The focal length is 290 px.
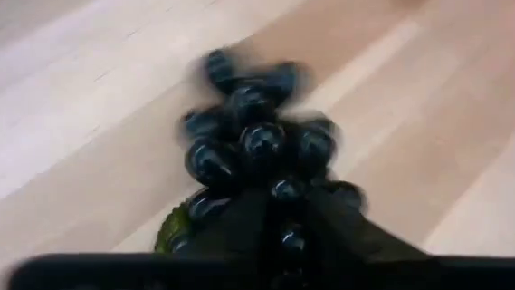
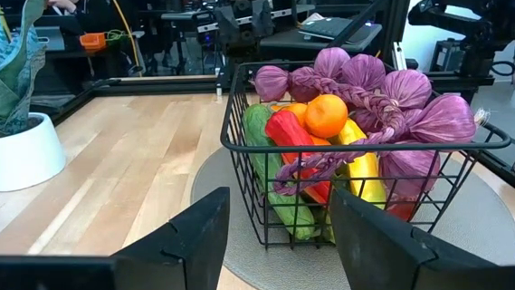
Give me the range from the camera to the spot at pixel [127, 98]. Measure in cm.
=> 70.6
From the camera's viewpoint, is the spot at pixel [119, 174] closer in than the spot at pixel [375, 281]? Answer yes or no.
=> No
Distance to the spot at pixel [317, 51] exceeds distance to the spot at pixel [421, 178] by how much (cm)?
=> 67.5
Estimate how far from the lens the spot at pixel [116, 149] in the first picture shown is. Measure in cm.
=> 11.1
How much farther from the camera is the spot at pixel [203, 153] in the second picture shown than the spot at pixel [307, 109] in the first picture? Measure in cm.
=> 33.8
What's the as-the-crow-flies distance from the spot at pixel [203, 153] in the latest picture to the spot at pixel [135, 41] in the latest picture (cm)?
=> 219.7
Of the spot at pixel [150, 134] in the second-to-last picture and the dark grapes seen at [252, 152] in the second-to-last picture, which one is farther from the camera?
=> spot at pixel [150, 134] in the second-to-last picture
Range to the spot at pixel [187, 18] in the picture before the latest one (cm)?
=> 12.5
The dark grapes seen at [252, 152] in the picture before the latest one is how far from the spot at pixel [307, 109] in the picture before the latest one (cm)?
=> 4.1
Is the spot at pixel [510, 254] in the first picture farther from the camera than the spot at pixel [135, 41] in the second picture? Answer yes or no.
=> No
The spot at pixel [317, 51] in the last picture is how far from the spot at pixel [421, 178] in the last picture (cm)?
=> 74.5
